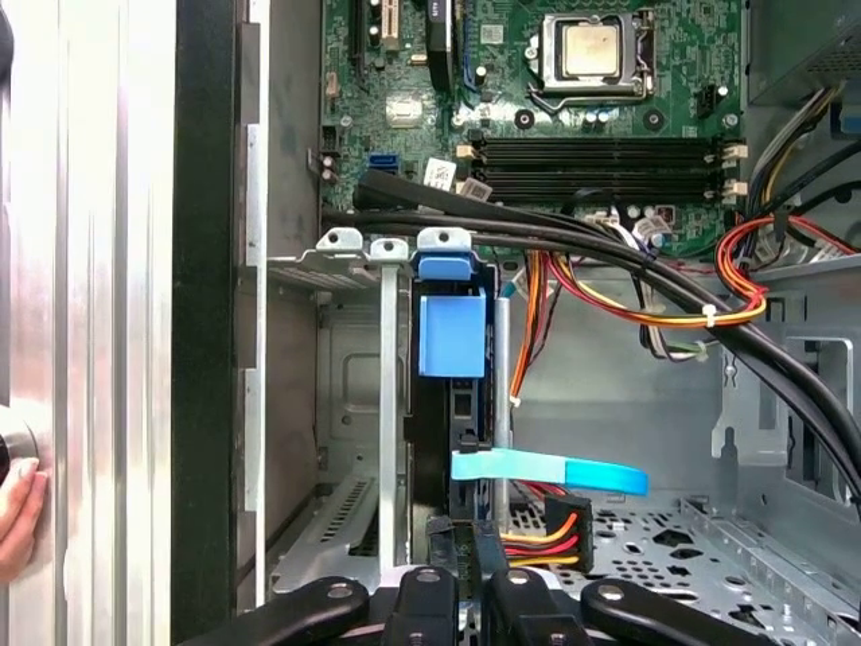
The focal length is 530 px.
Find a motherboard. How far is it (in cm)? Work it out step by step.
Location: (596, 108)
Endpoints: (323, 128), (741, 128)
Size in pixels = 741 − 323 = 418 px
Actual size ≈ 24.6 cm
Depth = focal length × actual size ÷ size in pixels = 530 × 24.6 ÷ 418 = 31.2 cm
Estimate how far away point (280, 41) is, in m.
0.250
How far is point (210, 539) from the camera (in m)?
0.160
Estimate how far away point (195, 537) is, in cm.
16.0
